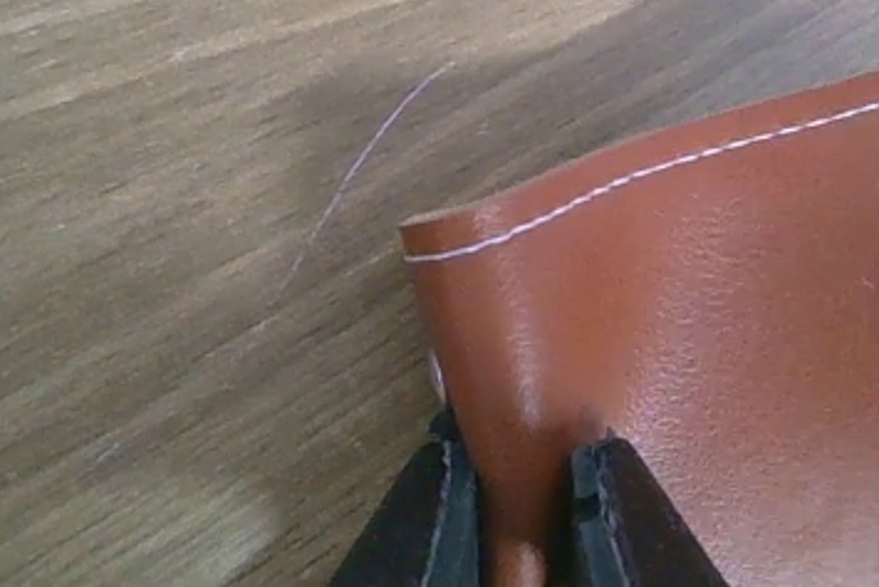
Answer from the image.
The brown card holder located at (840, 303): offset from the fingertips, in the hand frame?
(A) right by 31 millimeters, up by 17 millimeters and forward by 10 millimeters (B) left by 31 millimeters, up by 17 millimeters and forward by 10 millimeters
(A) right by 31 millimeters, up by 17 millimeters and forward by 10 millimeters
